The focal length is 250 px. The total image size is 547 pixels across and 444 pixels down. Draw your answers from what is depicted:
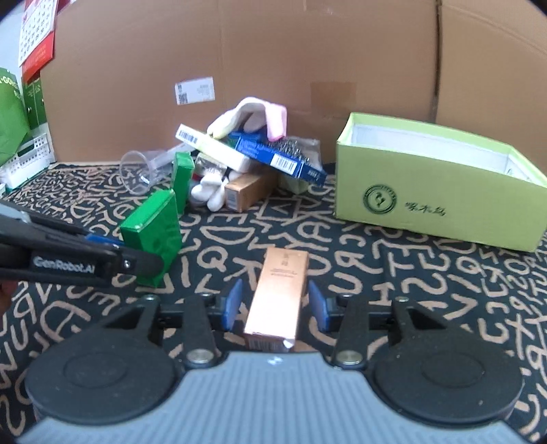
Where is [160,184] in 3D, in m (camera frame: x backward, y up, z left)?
(-0.394, 0.071, 0.178)

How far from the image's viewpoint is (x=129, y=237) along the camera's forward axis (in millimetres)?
176

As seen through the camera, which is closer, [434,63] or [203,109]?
[434,63]

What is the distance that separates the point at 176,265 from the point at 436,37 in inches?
19.23

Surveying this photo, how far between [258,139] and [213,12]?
258 mm

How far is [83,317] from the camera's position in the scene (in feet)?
0.56

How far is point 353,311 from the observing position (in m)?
0.08

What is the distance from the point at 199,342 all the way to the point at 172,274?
6.64 inches

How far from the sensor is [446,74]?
283mm

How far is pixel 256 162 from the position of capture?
1.071 ft

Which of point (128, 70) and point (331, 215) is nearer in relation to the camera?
point (331, 215)

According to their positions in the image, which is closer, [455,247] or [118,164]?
[455,247]

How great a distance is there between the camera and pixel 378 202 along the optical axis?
0.24 m

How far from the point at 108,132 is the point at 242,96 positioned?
350 millimetres

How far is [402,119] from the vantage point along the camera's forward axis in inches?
13.97

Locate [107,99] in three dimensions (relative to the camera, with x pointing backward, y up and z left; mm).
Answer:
(-446, 289, 365)

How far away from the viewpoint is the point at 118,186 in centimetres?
40.5

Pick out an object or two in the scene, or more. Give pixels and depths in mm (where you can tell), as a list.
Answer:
- brown box (246,191): 304 mm
- cardboard wall (290,51): 335 mm
- white label (195,89): 401 mm
- copper-coloured box (278,293)
- open lime-green box (437,208): 222 mm
- white glove (210,191): 305 mm
